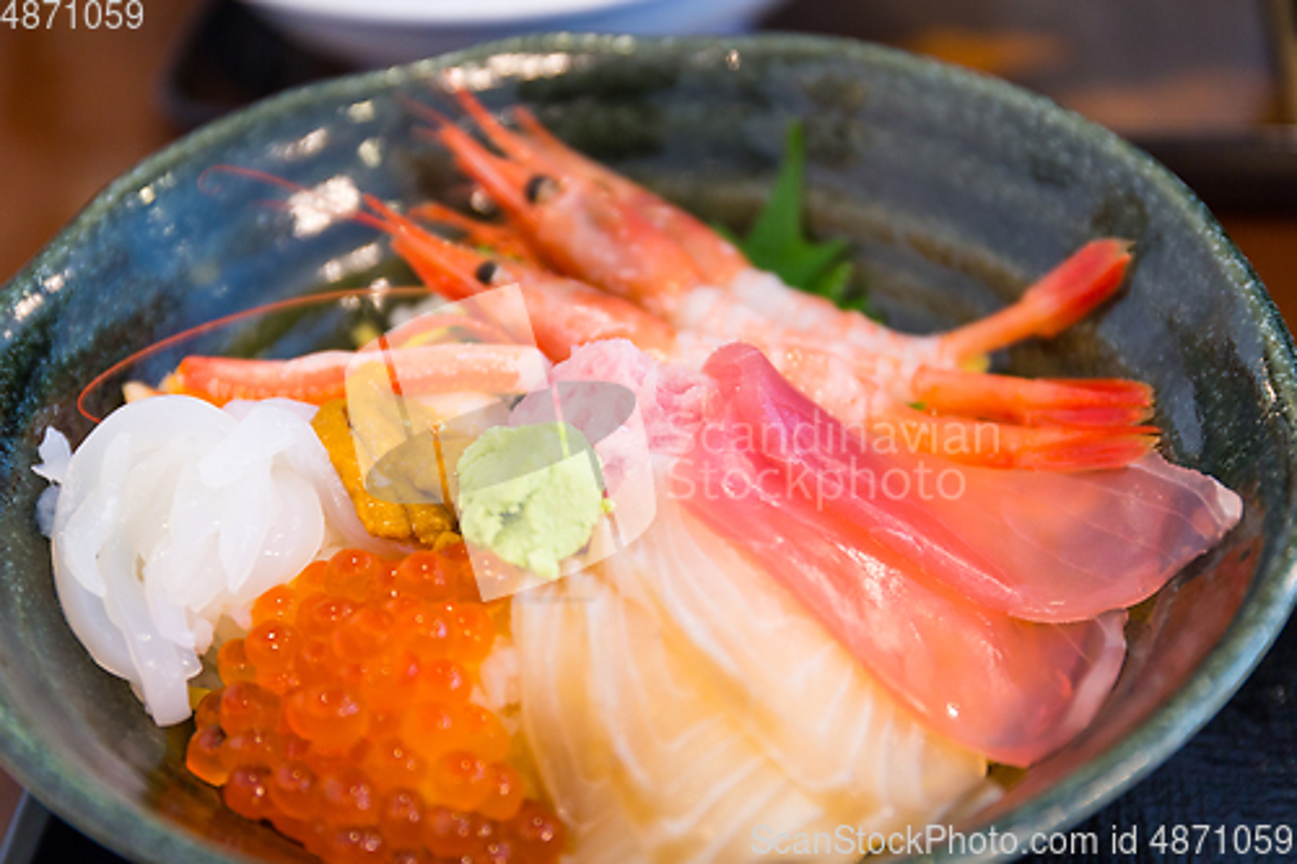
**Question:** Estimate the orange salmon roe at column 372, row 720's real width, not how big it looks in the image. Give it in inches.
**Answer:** ~1.7 inches

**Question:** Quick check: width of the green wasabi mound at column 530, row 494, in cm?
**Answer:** ~1.8 centimetres

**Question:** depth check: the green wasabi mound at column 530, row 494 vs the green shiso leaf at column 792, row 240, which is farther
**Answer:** The green shiso leaf

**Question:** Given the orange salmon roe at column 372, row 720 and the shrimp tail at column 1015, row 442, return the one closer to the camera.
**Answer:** The orange salmon roe

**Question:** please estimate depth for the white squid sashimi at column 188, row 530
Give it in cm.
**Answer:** ~16.4 centimetres

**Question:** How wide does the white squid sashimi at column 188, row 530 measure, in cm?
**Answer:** ~4.0 centimetres

